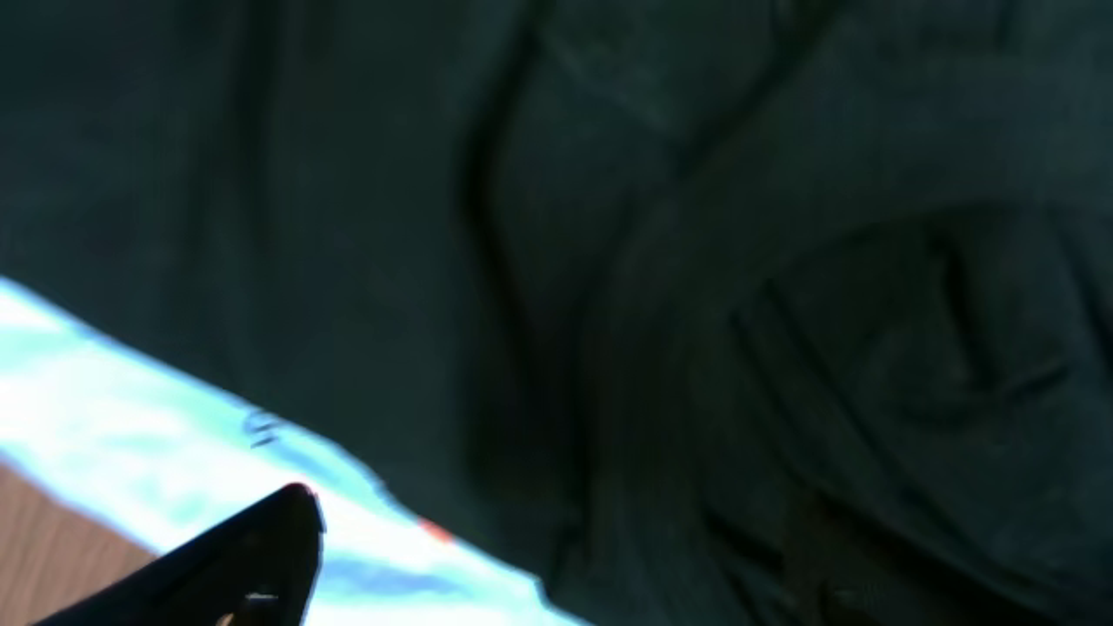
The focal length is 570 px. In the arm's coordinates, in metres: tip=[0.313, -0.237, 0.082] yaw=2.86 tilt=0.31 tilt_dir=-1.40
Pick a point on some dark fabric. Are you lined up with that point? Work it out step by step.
Dark fabric: at (651, 258)
Where the gripper would land: (585, 395)
Offset right in the image ≈ 0.017 m
Offset up in the image ≈ 0.040 m
Image right, in the arm's axes = (cos(yaw), sin(yaw)) = (cos(2.86), sin(2.86)) = (-0.961, 0.278)
Image up, in the arm's axes = (-sin(yaw), cos(yaw)) = (-0.278, -0.961)
Move = offset right * image right + offset up * image up = 0.017 * (-0.961, 0.278) + 0.040 * (-0.278, -0.961) = (-0.027, -0.034) m
New position = tip + move = (0.313, -0.237) + (-0.027, -0.034) = (0.286, -0.271) m
Distance to move = sqrt((-0.027)^2 + (-0.034)^2) = 0.043 m
Lined up (within 0.02 m)? 0.043 >= 0.02, so no
